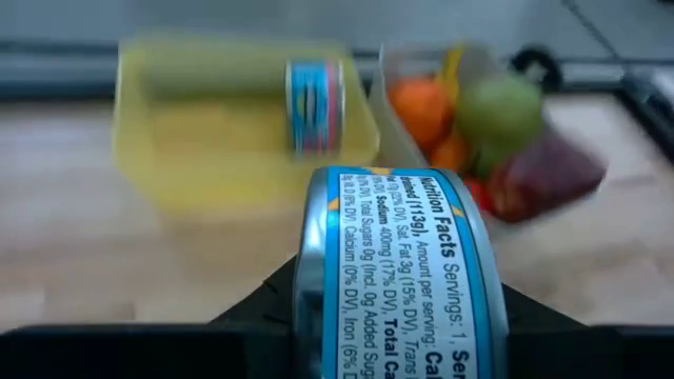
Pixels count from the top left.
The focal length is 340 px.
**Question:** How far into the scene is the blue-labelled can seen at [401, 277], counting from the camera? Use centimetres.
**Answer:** Around 6.2 centimetres.

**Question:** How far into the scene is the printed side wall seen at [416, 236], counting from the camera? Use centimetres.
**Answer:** Around 6.8 centimetres.

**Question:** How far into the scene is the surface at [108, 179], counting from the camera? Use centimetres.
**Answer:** Around 26.4 centimetres.

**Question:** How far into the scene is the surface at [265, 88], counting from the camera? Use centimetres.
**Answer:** Around 33.9 centimetres.

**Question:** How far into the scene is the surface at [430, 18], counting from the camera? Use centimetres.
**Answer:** Around 52.3 centimetres.

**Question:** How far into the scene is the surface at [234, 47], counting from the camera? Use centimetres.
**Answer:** Around 29.6 centimetres.

